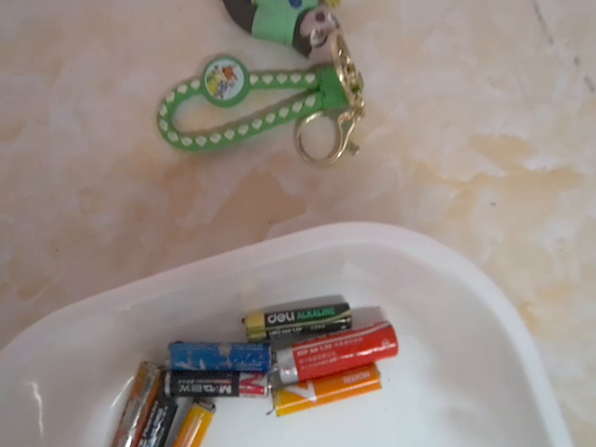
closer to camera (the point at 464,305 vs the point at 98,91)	The point at 464,305.
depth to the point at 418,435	0.160 metres.
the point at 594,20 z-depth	0.205 metres.
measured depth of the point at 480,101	0.195 metres.
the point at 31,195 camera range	0.183 metres.
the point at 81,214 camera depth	0.182 metres.
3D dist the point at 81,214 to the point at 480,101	0.190 metres.
